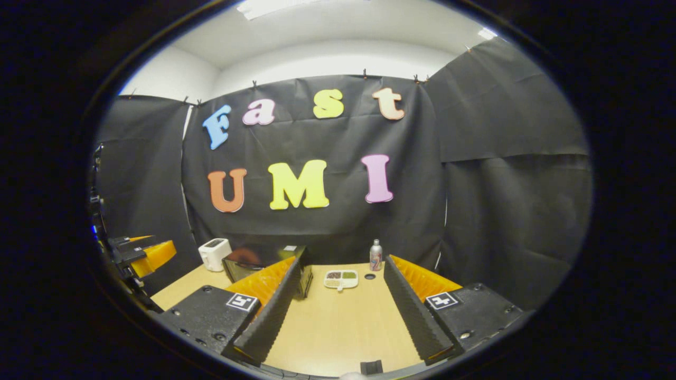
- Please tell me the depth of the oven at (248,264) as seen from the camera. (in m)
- The camera is 0.540m from the oven at (248,264).
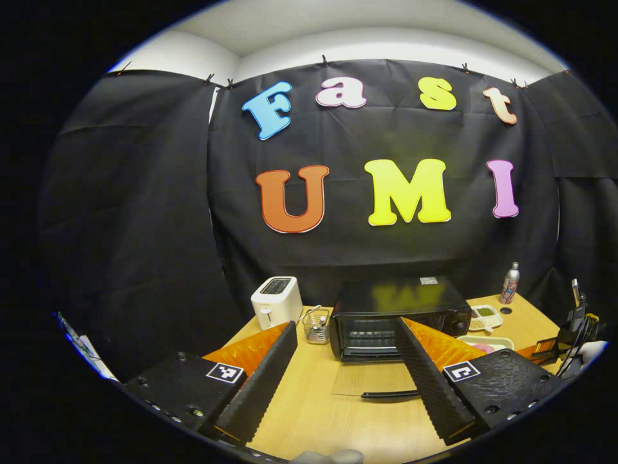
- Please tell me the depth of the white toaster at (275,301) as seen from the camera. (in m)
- The camera is 0.557m from the white toaster at (275,301).
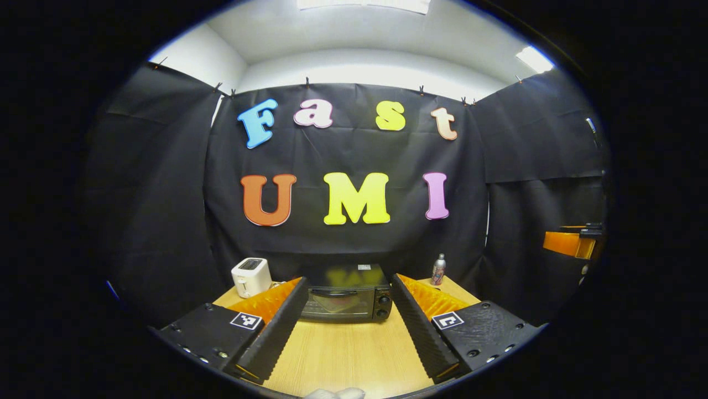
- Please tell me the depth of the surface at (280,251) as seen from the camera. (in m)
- The camera is 0.799m from the surface at (280,251).
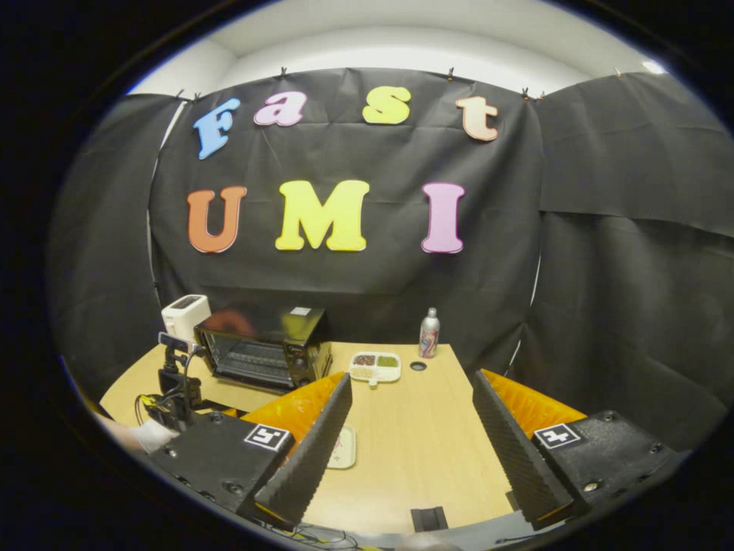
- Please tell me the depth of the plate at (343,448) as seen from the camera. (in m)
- The camera is 0.395m from the plate at (343,448).
